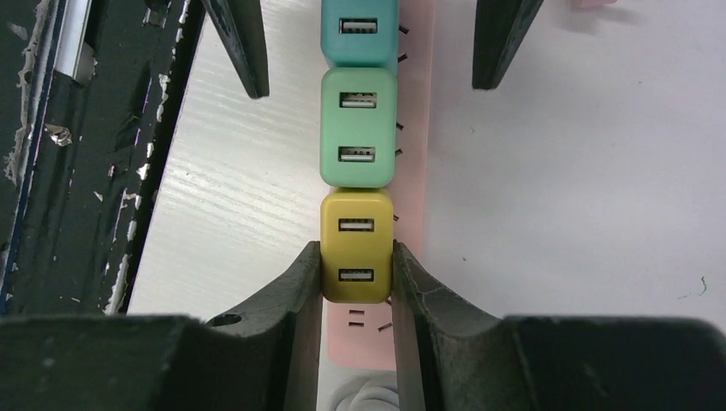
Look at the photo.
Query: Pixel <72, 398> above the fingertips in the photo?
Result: No.
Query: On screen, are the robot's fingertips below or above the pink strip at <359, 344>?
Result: Above.
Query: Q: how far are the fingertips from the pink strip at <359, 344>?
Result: 8.2 centimetres.
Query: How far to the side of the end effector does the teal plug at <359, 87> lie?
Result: Right by 0.1 centimetres.
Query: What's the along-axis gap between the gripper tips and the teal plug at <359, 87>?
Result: 2.6 centimetres.
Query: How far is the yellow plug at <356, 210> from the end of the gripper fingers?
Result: 2.7 centimetres.
